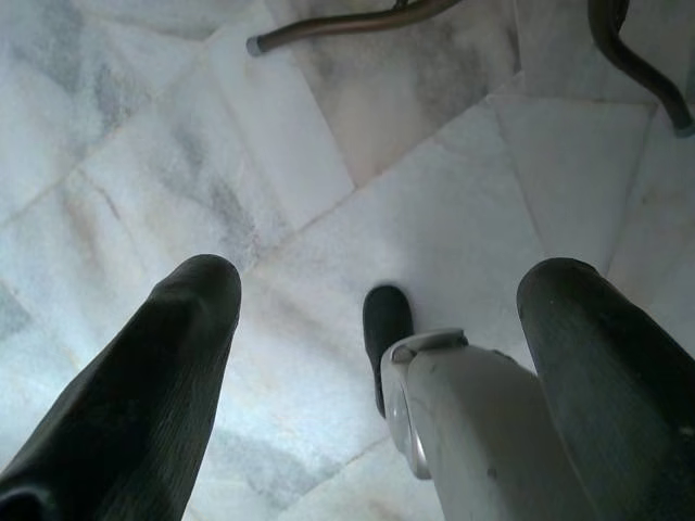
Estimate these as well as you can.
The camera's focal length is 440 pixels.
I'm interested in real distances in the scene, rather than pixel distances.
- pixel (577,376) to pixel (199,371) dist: 7 centimeters
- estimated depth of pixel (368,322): 63 centimeters
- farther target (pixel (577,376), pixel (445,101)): pixel (445,101)
